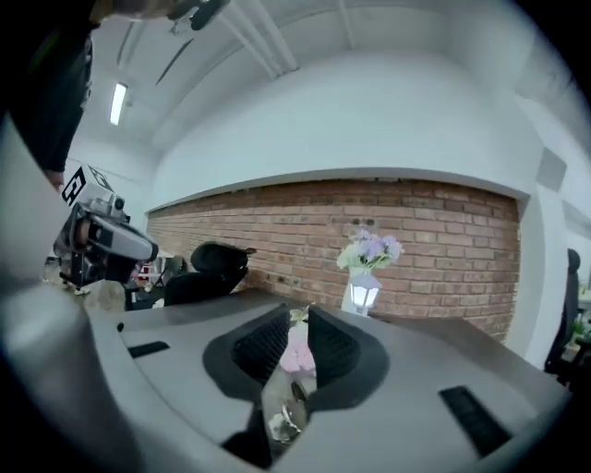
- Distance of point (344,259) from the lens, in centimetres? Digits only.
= 44.6
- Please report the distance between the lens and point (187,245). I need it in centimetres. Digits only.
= 129.7
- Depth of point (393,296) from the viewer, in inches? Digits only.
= 22.0
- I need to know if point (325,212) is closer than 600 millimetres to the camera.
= Nope.
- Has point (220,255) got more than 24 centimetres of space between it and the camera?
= Yep.
